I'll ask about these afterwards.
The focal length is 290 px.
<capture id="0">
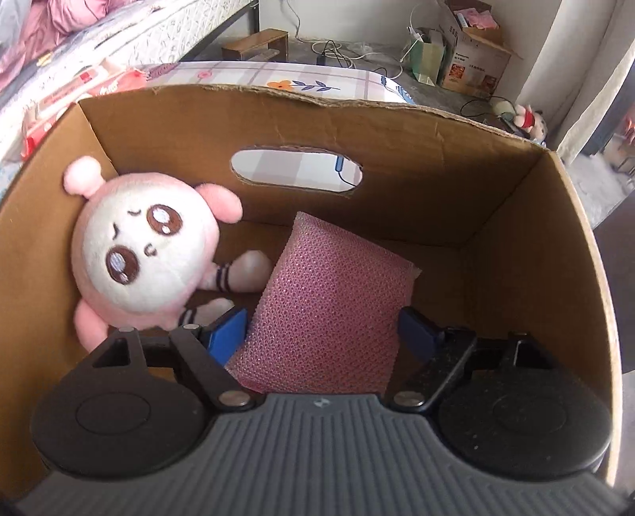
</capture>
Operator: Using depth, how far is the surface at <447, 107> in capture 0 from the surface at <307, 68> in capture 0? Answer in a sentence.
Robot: The surface at <447, 107> in capture 0 and the surface at <307, 68> in capture 0 sit about 3.4 ft from each other.
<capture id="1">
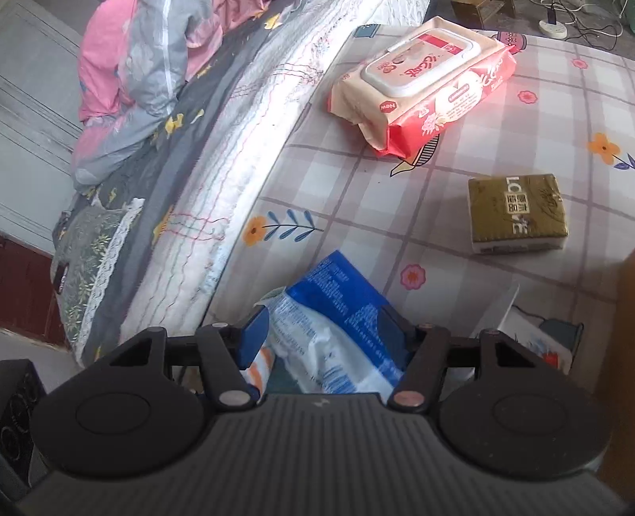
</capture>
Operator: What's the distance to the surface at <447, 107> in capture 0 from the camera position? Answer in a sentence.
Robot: From the look of it, the surface at <447, 107> in capture 0 is 3.7 ft from the camera.
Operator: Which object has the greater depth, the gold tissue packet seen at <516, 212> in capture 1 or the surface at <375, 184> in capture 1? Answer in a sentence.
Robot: Of the pair the gold tissue packet seen at <516, 212> in capture 1 and the surface at <375, 184> in capture 1, the one farther out is the surface at <375, 184> in capture 1.
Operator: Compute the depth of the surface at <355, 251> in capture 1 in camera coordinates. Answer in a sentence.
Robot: The z-distance from the camera to the surface at <355, 251> in capture 1 is 0.9 ft.
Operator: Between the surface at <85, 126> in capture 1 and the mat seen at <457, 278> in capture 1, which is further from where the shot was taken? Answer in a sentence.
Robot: Given the mat seen at <457, 278> in capture 1 and the surface at <85, 126> in capture 1, the farther one from the lens is the surface at <85, 126> in capture 1.
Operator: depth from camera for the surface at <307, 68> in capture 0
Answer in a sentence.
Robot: Seen from the camera, the surface at <307, 68> in capture 0 lies at a depth of 1.1 ft.
